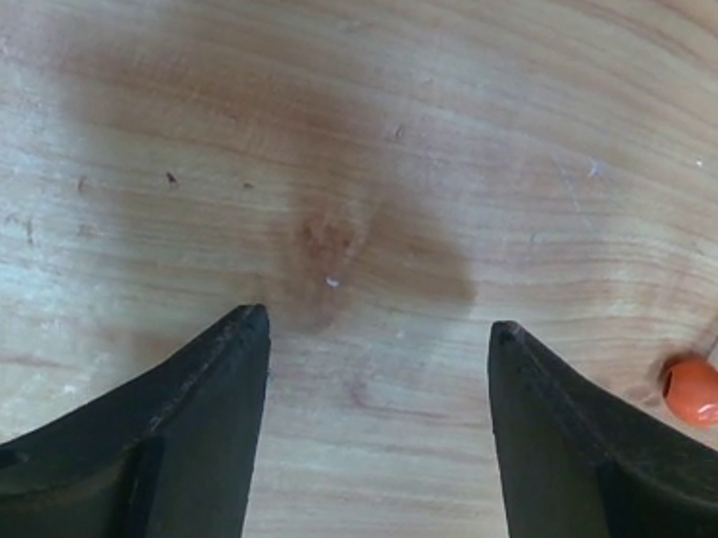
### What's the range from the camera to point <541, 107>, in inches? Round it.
The depth is 6in.

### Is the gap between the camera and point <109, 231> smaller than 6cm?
no

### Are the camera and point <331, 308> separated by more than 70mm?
yes

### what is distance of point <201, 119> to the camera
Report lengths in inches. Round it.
The camera is 5in from point <201, 119>.

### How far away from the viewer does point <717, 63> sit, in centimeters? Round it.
The depth is 15cm.

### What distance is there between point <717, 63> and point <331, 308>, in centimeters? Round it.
Roughly 10cm.

